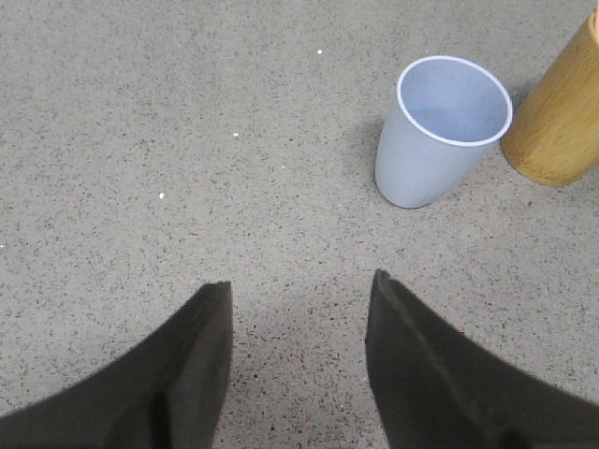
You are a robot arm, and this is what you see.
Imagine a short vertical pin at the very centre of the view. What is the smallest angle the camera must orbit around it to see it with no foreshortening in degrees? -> 62
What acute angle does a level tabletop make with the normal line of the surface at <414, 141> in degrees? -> 4
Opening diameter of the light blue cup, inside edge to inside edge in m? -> 0.074
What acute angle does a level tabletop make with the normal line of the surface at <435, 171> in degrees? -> 7
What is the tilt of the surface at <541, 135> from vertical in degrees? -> 1
